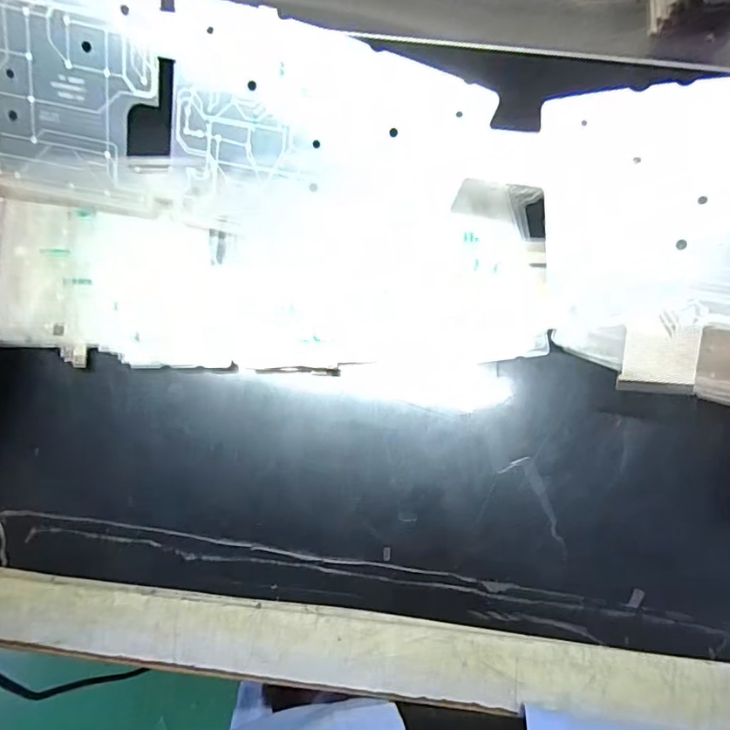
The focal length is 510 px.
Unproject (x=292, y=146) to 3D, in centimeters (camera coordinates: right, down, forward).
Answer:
(-3.5, -10.8, 27.9)

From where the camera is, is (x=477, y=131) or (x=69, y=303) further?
(x=69, y=303)

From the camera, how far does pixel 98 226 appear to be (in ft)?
0.99

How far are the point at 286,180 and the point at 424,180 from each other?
7.1cm

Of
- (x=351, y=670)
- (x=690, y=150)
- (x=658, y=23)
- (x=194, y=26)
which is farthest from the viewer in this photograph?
(x=658, y=23)

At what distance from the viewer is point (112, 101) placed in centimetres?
28.5

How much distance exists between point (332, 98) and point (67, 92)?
0.13m

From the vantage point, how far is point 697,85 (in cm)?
22.2

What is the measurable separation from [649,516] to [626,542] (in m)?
0.02

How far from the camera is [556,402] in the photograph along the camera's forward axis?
0.869ft

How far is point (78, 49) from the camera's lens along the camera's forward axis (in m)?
0.28

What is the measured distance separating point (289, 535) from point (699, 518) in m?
0.21

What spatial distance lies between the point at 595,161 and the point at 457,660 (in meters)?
0.25

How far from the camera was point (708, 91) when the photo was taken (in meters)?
0.22

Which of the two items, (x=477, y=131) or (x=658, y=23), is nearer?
(x=477, y=131)

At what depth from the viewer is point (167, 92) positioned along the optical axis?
0.28 m

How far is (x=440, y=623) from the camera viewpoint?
0.25 m

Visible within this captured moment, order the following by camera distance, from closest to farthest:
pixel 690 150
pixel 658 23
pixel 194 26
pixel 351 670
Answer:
pixel 690 150 → pixel 351 670 → pixel 194 26 → pixel 658 23

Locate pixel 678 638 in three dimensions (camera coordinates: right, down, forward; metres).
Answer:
(0.160, 0.140, 0.235)

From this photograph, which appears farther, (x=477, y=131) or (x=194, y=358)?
(x=194, y=358)

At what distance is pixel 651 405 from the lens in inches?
10.28

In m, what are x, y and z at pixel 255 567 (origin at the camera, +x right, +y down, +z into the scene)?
(-0.056, 0.106, 0.259)

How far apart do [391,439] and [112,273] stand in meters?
0.17
